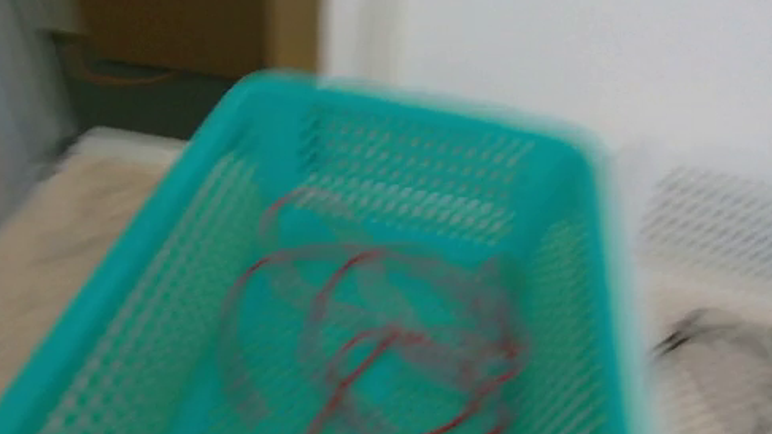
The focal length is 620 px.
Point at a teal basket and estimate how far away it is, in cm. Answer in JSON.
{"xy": [116, 404], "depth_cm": 30.5}
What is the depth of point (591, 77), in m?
0.536
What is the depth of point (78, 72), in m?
1.827
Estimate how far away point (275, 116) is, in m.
0.450
